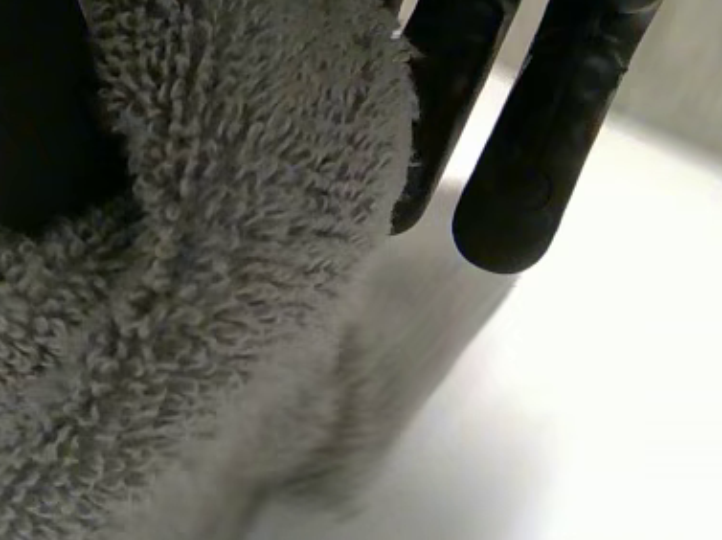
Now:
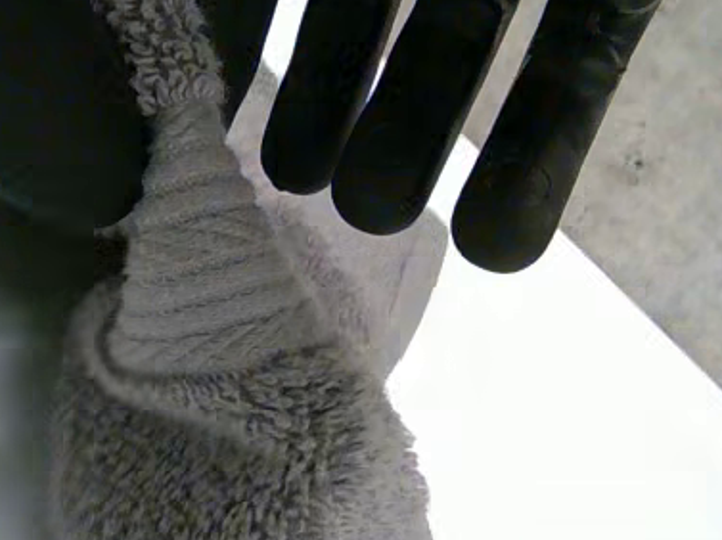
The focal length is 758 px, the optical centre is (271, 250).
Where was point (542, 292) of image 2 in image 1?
out of view
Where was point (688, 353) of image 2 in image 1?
out of view
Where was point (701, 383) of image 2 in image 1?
out of view
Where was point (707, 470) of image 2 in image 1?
out of view
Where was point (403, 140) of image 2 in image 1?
moved
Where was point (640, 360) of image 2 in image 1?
out of view
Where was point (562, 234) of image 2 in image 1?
out of view
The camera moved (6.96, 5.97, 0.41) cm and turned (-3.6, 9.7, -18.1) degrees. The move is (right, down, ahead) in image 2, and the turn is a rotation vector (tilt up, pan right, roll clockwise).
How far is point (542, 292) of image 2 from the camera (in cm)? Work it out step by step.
In image 1: out of view, so can't triangulate
Depth ≈ 44.9 cm
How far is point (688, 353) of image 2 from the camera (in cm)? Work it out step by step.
In image 1: out of view, so can't triangulate
Depth ≈ 57.4 cm
